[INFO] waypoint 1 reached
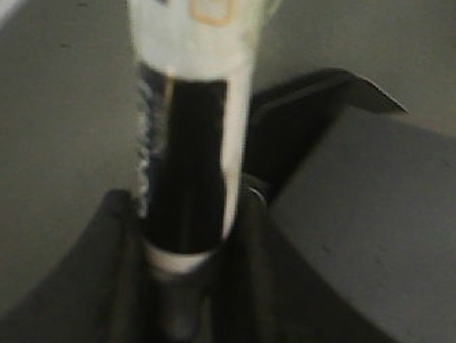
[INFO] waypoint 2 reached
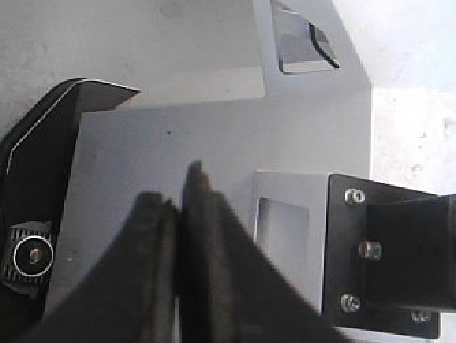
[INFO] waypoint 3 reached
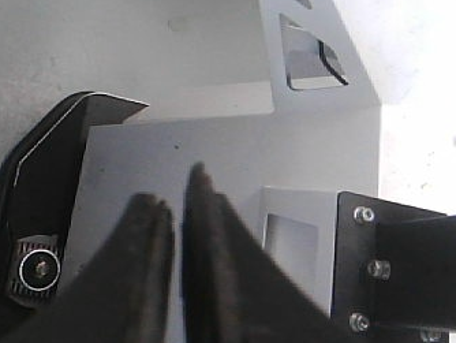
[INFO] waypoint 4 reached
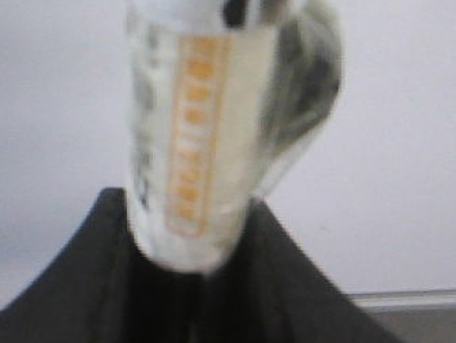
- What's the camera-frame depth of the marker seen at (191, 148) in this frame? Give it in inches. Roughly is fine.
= 3
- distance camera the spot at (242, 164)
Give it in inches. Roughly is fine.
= 3
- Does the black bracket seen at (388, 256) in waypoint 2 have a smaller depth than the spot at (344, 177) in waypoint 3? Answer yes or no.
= Yes.
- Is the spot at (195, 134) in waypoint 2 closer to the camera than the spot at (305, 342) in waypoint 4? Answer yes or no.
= No.
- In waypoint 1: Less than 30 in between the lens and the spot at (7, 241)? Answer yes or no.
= No.
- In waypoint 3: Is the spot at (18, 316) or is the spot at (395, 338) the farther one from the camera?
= spot at (18, 316)
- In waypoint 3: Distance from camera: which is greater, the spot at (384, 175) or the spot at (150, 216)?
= spot at (384, 175)
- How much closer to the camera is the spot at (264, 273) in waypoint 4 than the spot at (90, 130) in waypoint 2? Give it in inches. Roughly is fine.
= 30
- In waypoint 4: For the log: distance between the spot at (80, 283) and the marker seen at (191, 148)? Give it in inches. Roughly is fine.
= 1
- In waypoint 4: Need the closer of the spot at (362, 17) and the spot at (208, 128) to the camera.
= spot at (208, 128)
